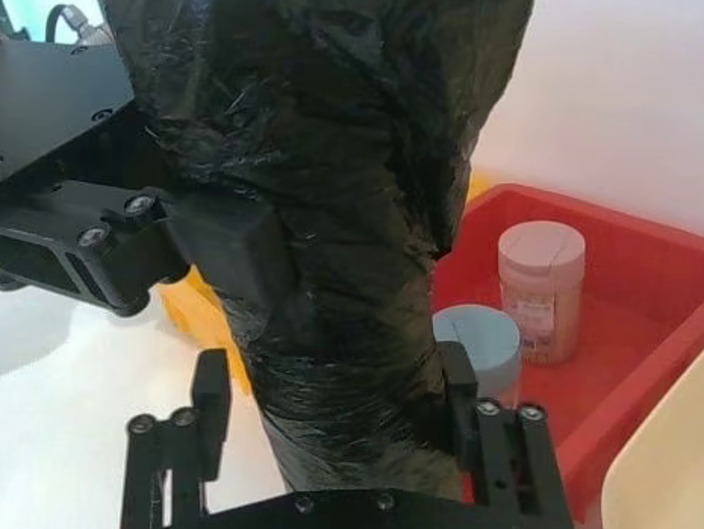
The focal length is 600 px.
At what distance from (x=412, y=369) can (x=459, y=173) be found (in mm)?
49

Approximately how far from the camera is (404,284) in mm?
118

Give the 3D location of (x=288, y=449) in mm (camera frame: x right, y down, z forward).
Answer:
(-16, 46, 148)

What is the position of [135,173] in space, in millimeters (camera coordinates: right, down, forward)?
(-52, -22, 139)

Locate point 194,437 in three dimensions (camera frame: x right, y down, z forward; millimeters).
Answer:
(-37, 41, 140)

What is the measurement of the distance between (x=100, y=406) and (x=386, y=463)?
341 mm

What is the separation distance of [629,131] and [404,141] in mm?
349

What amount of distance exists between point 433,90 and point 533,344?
1.056ft

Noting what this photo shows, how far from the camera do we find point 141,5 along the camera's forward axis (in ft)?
0.28

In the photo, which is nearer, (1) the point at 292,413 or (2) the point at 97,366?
(1) the point at 292,413

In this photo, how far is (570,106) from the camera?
16.41 inches

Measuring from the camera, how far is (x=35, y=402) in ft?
1.43

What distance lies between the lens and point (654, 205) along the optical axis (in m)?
0.41

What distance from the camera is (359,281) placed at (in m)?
0.11

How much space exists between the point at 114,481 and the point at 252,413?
0.10 metres

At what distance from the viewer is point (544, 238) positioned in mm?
371

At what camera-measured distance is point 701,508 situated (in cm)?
30.7

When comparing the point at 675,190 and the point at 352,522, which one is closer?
the point at 352,522

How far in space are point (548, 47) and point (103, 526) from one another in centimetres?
41.6

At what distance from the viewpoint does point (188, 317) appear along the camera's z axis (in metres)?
0.42

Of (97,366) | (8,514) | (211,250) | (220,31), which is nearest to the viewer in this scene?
(220,31)

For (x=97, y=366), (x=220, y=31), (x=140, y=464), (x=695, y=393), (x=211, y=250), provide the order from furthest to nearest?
(x=97, y=366) > (x=695, y=393) > (x=140, y=464) > (x=211, y=250) > (x=220, y=31)

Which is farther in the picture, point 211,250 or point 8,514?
point 8,514
